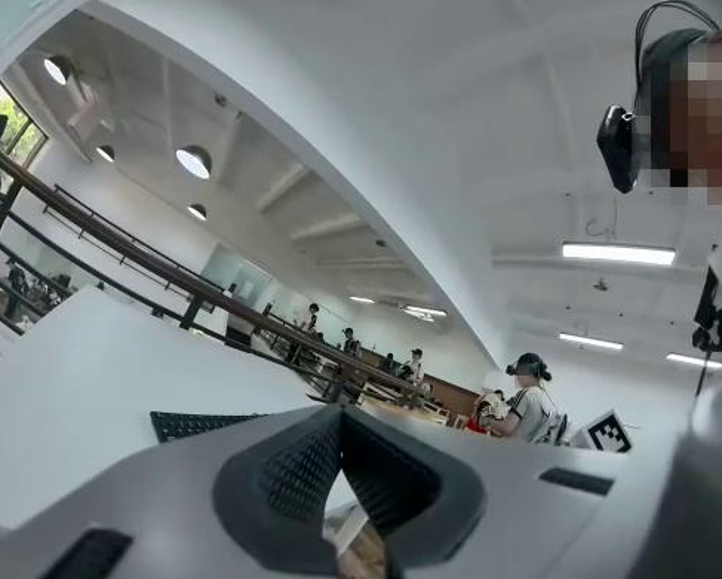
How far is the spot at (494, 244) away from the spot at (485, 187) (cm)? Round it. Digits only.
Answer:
111
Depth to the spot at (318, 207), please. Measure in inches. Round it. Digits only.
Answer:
187
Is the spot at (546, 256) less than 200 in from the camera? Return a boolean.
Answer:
True
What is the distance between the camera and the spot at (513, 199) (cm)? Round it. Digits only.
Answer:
253
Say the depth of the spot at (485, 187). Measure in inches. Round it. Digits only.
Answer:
102
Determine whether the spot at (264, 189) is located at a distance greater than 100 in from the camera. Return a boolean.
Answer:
True
